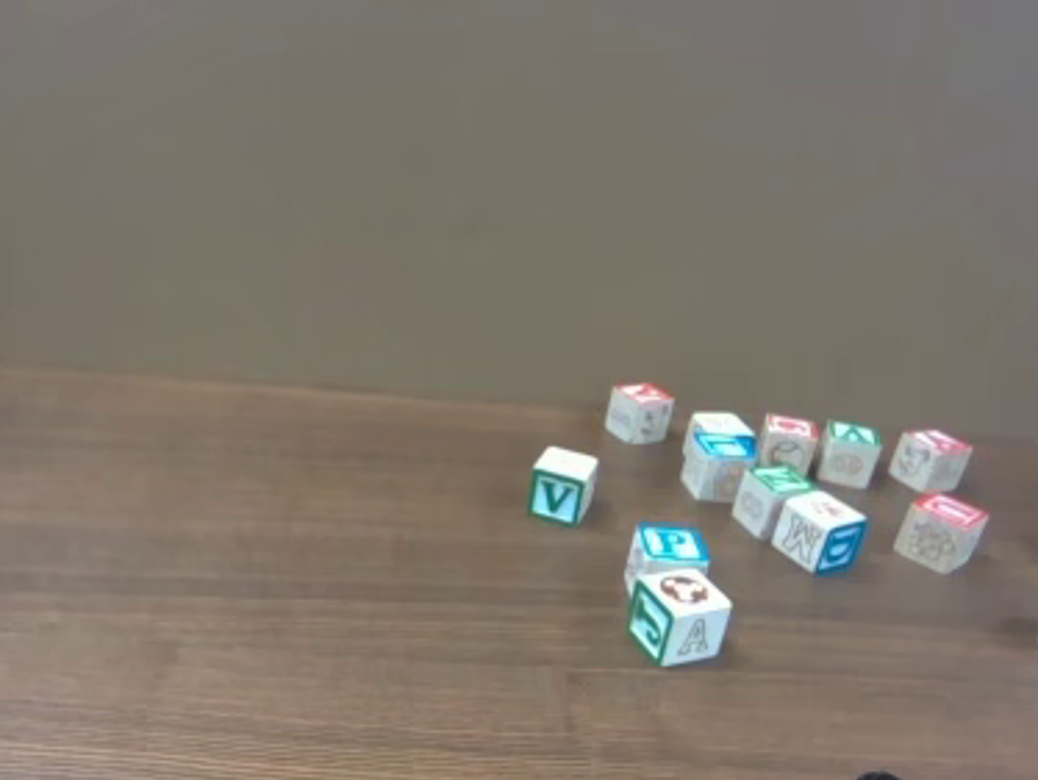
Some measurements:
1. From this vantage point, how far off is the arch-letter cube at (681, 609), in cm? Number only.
37.9
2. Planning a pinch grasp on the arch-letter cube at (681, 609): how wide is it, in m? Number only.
0.043
